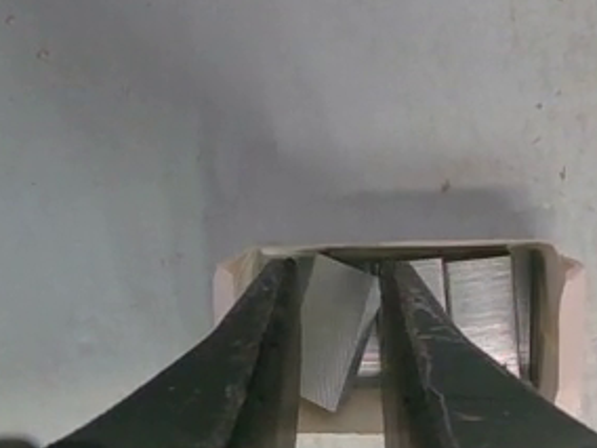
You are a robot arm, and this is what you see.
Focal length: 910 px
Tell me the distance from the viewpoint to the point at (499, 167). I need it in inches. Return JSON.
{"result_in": 6.5}

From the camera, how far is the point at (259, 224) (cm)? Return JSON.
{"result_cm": 16.9}

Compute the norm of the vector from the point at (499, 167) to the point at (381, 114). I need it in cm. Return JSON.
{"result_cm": 2.4}

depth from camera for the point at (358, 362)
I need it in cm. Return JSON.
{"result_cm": 16.7}

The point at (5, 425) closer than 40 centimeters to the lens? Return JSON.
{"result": true}

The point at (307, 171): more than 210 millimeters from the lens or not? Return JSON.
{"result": false}

